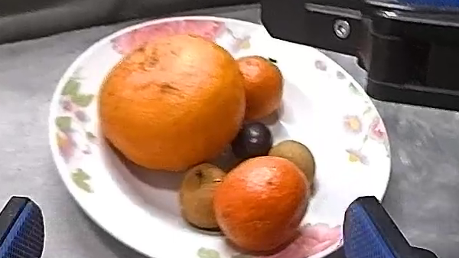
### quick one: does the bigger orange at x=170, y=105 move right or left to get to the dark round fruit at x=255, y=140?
right

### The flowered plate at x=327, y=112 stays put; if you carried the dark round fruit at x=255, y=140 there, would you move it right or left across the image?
right

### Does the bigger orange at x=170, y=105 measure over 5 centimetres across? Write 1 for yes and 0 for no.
1

